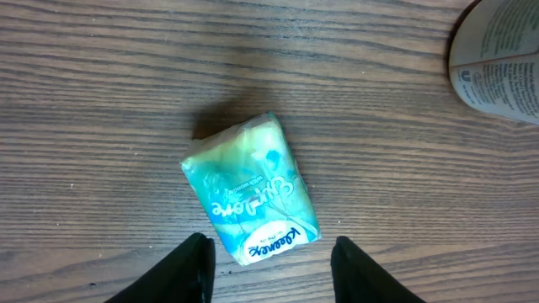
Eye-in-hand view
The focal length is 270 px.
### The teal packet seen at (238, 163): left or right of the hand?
Left

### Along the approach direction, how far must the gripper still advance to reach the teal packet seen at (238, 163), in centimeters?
About 3.9 cm

